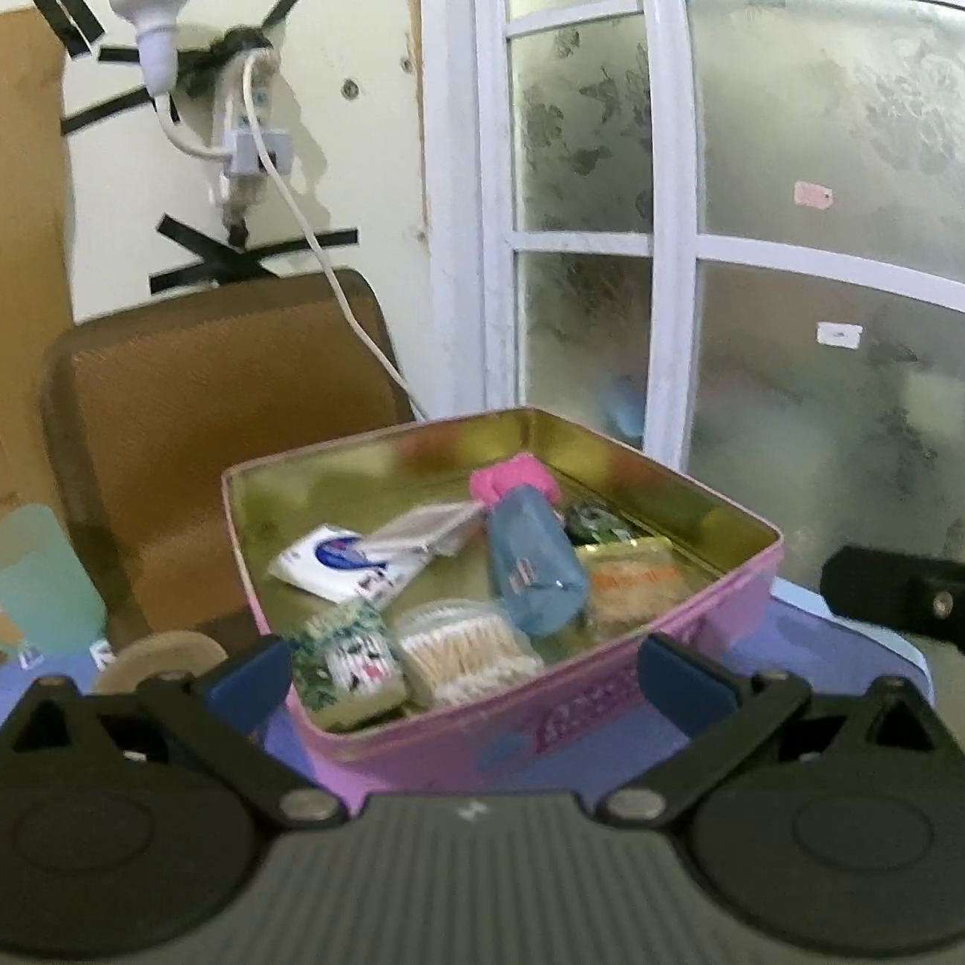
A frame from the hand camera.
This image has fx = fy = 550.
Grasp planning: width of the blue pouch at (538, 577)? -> approximately 4.8 centimeters
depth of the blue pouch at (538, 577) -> approximately 26.8 centimeters
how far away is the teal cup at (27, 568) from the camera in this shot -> approximately 27.0 centimeters
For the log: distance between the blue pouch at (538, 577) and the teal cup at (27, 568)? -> approximately 32.4 centimeters
